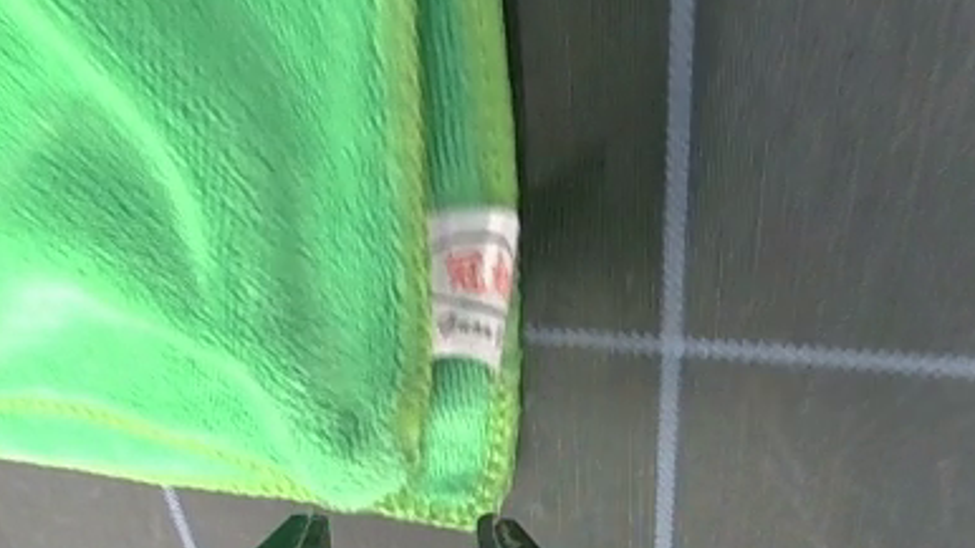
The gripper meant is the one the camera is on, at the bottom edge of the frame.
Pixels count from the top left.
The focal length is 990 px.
| the green towel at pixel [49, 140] camera range | 14.4 cm |
| finger-to-white label gap | 4.5 cm |
| L/R of the green towel w.r.t. gripper | left |
